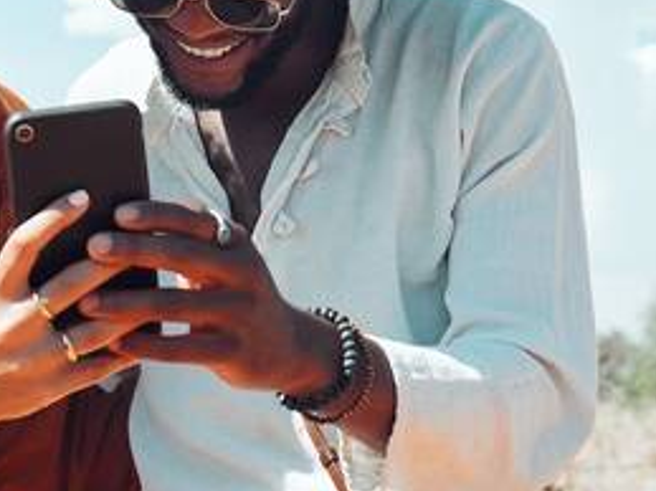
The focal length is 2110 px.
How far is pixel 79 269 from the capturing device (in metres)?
2.21

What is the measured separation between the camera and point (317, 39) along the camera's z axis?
2.85 meters

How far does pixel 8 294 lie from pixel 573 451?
0.78 metres

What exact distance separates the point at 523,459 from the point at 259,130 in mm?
592

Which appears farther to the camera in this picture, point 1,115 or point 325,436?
point 1,115

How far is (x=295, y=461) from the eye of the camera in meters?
2.71

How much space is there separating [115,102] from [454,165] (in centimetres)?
55

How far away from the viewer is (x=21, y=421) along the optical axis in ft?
10.1

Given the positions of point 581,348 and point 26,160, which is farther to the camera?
point 581,348

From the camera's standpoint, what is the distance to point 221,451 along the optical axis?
2738mm

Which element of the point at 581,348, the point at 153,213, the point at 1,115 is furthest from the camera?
the point at 1,115

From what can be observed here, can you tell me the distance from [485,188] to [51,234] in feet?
2.24

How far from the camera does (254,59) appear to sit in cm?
281

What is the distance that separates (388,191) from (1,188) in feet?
2.35

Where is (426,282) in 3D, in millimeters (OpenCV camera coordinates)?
(126, 47, 2744)

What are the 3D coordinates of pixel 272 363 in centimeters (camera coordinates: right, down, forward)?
(-6, 13, 226)

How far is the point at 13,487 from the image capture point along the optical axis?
3099mm

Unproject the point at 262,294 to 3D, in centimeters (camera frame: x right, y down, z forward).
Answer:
(-7, 5, 224)

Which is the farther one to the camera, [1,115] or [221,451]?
[1,115]

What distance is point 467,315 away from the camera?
103 inches

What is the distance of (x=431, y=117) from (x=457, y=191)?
0.34 feet

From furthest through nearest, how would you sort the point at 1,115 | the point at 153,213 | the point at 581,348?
the point at 1,115
the point at 581,348
the point at 153,213

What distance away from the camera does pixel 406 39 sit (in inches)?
110
